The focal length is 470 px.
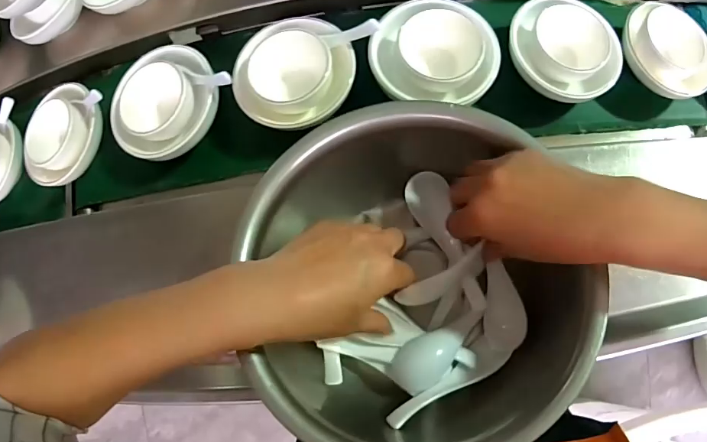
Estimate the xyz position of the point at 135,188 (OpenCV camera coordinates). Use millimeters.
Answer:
(-245, -37, 486)

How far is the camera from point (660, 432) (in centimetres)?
82.4

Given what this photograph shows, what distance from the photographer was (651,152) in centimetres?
38.4

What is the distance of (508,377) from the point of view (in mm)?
331

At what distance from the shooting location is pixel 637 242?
0.219m

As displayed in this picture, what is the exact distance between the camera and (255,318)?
0.248 metres

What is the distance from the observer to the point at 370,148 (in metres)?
0.430

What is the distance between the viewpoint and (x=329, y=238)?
0.951 ft

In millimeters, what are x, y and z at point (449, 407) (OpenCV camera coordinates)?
(75, 151, 354)

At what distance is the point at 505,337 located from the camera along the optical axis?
13.54 inches

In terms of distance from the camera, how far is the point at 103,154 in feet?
1.629
